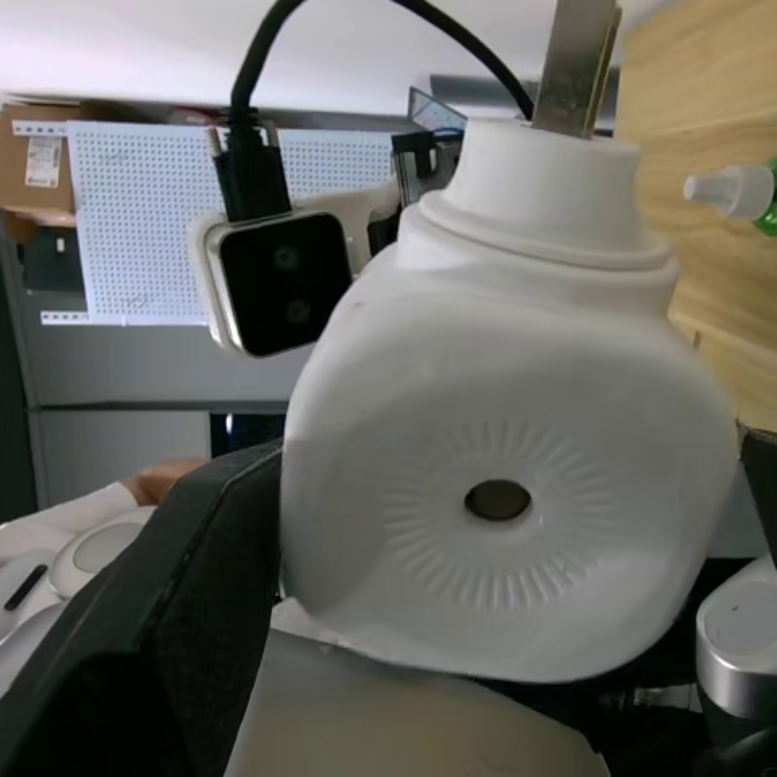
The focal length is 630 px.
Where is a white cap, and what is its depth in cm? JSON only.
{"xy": [738, 190], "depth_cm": 32.9}
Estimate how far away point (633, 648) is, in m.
0.089
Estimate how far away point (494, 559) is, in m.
0.085
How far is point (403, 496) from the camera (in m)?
0.080
